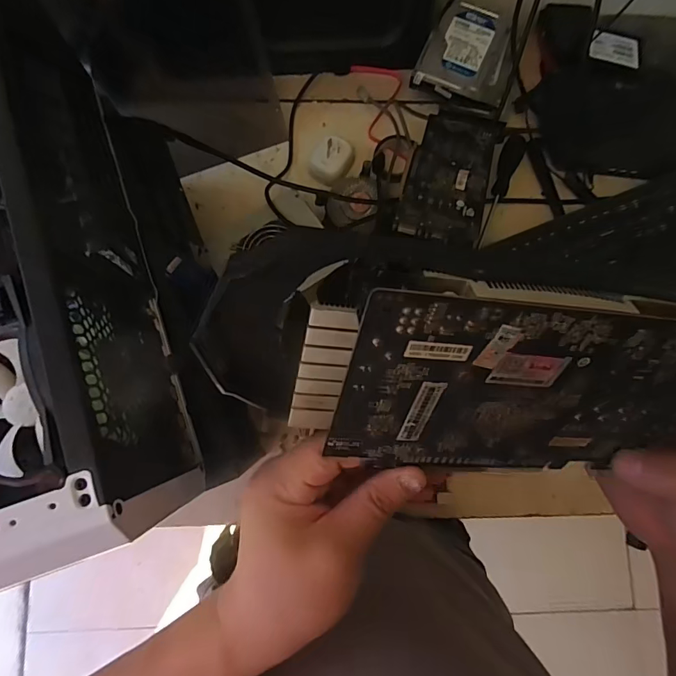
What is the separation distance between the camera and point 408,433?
0.195m

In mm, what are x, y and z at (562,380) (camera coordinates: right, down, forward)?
(94, 18, 179)

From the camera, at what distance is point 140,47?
59.8 cm

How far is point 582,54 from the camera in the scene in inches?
22.71

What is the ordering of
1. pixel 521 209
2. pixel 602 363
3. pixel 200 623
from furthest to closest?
pixel 521 209
pixel 200 623
pixel 602 363

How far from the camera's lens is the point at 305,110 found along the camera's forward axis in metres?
0.611

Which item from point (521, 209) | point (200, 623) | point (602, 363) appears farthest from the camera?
point (521, 209)

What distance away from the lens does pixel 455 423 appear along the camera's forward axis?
194 millimetres

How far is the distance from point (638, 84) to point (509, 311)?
2.092 ft

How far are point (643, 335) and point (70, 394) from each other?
0.260 m

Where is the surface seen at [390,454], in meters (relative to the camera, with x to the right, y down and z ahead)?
(0.025, 0.056, 0.206)

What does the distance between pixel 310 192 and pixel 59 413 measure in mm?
423

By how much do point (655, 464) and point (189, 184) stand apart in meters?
0.597

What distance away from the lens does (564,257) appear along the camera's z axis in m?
0.547

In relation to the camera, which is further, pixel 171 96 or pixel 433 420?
pixel 171 96

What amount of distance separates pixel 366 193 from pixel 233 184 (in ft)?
0.613

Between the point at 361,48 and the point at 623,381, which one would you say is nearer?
the point at 623,381

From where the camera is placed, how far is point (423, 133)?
575mm

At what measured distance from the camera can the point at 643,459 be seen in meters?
0.216

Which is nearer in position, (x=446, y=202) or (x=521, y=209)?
(x=446, y=202)

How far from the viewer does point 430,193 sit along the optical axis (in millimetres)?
535

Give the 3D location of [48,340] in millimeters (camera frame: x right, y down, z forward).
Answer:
(-148, 1, 221)

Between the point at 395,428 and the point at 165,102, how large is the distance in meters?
0.636
